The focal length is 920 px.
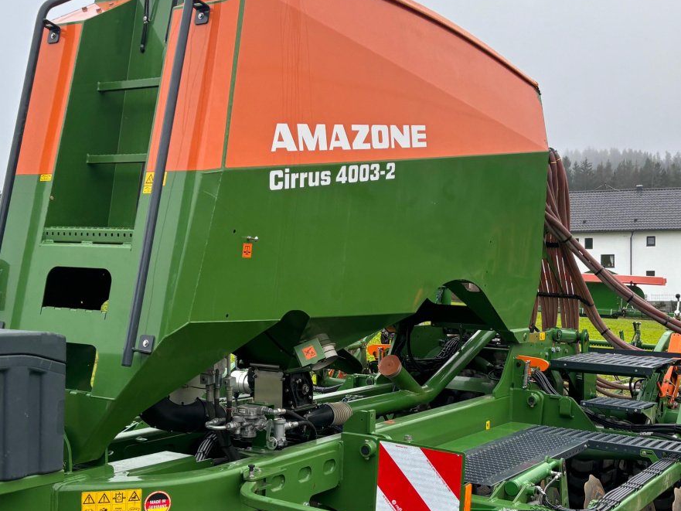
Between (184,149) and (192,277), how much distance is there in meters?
0.48

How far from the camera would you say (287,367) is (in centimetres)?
428

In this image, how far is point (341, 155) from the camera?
399 cm

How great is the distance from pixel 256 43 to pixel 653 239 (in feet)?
150

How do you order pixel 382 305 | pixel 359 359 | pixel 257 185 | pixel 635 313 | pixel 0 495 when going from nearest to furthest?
pixel 0 495, pixel 257 185, pixel 382 305, pixel 359 359, pixel 635 313

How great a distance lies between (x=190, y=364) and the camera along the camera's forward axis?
363 cm

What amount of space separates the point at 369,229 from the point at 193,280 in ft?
3.36

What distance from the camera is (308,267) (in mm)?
3883

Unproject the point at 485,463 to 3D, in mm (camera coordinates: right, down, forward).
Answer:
(726, 1038, 4540)

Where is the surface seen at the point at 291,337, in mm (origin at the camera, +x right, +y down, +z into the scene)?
(-222, 368, 4124)

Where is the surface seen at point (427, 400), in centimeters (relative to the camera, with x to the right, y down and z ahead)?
(50, 82, 519)

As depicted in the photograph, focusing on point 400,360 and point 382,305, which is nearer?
point 382,305

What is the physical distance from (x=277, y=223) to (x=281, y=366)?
2.82ft

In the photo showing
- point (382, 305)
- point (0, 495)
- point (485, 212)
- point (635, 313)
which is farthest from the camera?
point (635, 313)

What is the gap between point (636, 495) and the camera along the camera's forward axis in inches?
156

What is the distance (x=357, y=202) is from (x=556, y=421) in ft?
7.58

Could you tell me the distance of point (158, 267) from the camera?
3.44 meters

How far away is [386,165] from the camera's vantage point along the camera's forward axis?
4239mm

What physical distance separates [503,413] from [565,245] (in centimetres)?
171

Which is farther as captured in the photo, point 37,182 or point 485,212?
point 485,212

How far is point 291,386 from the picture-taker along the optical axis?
169 inches

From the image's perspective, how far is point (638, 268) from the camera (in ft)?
154
